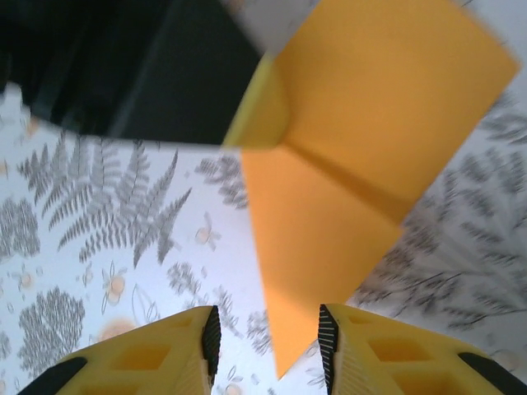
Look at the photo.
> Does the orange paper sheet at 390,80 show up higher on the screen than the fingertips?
yes
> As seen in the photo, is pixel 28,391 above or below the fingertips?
below
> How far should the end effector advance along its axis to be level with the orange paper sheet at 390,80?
11.1 centimetres
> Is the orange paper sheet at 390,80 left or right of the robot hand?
right
